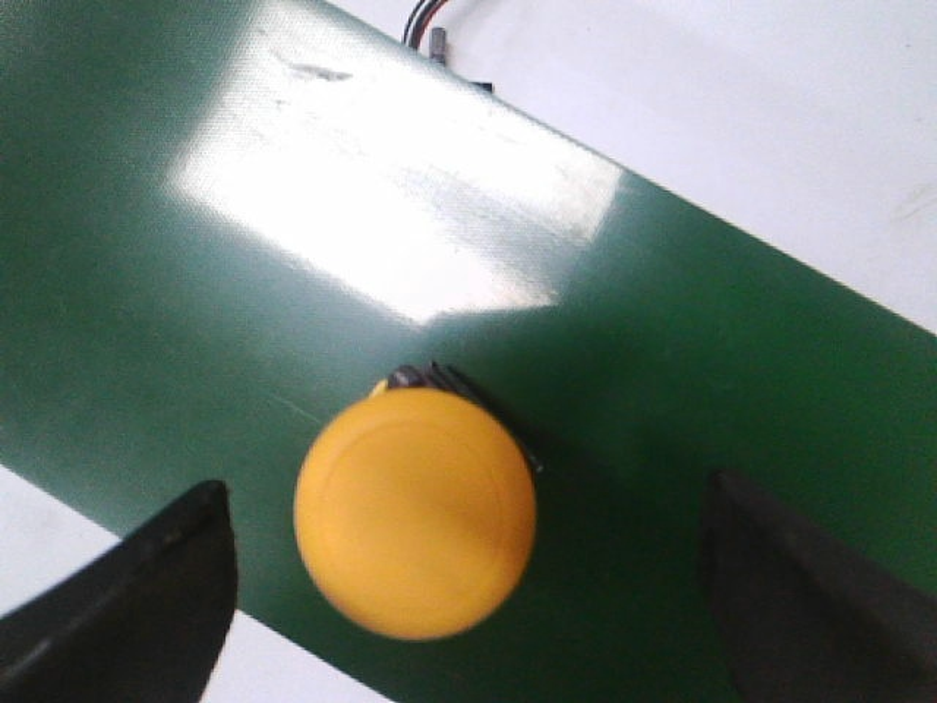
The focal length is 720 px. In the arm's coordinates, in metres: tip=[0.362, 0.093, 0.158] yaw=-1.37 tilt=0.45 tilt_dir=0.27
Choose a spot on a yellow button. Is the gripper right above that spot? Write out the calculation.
Yellow button: pixel (415, 516)
Spot straight below the gripper: (482, 532)
Offset right in the image ≈ -0.011 m
Offset up in the image ≈ 0.003 m
Image right, in the arm's axes = (cos(yaw), sin(yaw)) = (cos(-1.37), sin(-1.37)) = (0.199, -0.980)
Image up, in the arm's axes = (-sin(yaw), cos(yaw)) = (0.980, 0.199)
Move = offset right · image right + offset up · image up = -0.011 · (0.199, -0.980) + 0.003 · (0.980, 0.199) = (0.001, 0.011) m
Goal = tip + move = (0.362, 0.093) + (0.001, 0.011) = (0.363, 0.104) m
Length of the move = √(0.001² + 0.011²) = 0.011 m
Lined up (within 0.02 m)? 0.011 < 0.02, so yes
